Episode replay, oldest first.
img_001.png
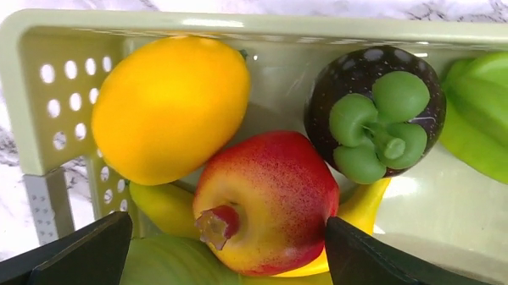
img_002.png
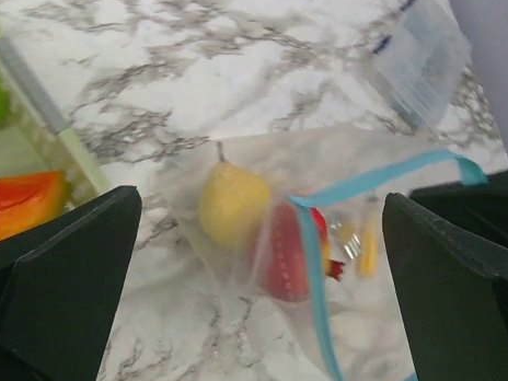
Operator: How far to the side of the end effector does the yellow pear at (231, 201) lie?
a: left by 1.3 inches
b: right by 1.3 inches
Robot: a
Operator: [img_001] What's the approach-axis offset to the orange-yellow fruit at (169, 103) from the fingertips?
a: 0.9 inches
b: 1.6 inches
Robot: b
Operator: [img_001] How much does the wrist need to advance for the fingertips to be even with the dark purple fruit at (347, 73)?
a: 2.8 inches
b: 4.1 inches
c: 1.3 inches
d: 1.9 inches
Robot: d
